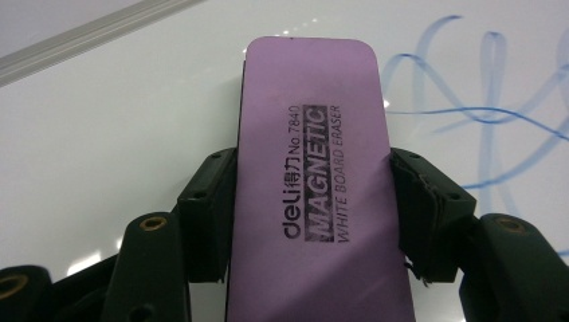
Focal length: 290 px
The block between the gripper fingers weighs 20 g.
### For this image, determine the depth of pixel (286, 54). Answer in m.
I'd say 0.101 meters.

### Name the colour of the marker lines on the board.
Blue

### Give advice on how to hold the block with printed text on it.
Grip it firmly by its long sides

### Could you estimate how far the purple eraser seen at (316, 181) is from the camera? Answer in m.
About 0.084 meters from the camera.

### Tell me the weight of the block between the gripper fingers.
20 g

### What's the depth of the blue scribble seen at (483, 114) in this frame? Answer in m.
Its depth is about 0.135 meters.

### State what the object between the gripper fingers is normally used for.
Wiping marker off a whiteboard

